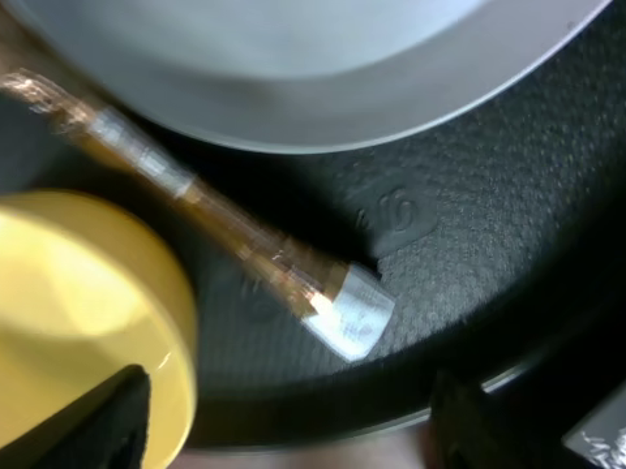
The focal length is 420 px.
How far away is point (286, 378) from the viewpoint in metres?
0.191

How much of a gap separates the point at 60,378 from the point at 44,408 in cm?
1.3

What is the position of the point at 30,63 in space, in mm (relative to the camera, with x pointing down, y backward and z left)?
(-53, -125, 87)

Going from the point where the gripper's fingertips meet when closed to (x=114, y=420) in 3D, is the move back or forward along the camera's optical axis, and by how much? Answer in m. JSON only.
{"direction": "back", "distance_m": 0.019}

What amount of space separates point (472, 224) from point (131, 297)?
13.5 cm

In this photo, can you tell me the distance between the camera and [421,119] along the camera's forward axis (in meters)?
0.124

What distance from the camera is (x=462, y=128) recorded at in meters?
0.142

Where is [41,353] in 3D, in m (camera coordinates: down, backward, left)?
(0.052, -0.178, 0.119)

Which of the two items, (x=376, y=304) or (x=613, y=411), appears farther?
(x=613, y=411)

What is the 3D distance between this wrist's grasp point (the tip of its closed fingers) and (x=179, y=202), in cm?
7.1

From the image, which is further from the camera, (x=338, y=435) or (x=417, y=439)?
(x=417, y=439)

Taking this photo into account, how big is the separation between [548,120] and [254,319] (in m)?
0.130

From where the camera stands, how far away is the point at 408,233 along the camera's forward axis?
159mm

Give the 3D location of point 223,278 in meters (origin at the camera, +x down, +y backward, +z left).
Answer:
(0.018, -0.170, 0.036)

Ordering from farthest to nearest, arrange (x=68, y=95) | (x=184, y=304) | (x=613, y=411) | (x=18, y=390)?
1. (x=613, y=411)
2. (x=18, y=390)
3. (x=184, y=304)
4. (x=68, y=95)

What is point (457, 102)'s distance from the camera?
0.399 feet

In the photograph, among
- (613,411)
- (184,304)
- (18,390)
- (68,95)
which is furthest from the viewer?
(613,411)

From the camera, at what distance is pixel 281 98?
0.133 metres

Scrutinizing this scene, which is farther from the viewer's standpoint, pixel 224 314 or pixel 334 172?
pixel 224 314

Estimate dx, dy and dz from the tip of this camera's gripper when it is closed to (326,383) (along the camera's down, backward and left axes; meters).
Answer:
(0.032, -0.096, -0.012)

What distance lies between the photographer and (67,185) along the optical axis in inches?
6.05

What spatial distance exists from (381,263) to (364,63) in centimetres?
7.3

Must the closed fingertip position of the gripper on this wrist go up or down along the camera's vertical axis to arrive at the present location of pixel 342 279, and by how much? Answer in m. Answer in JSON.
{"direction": "up", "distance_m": 0.020}

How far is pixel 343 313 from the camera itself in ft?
0.459

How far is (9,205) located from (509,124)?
155mm

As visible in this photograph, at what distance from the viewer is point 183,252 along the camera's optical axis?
6.49 inches
